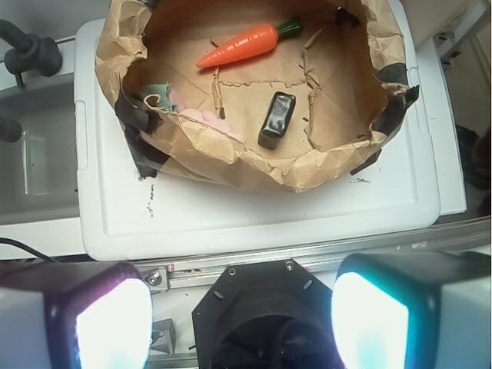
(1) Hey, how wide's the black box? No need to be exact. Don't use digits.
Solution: Two centimetres.
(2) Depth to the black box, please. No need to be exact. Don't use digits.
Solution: Twenty-five centimetres.
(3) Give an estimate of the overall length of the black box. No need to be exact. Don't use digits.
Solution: Six centimetres.
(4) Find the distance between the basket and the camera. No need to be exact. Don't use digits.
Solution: Seventeen centimetres.
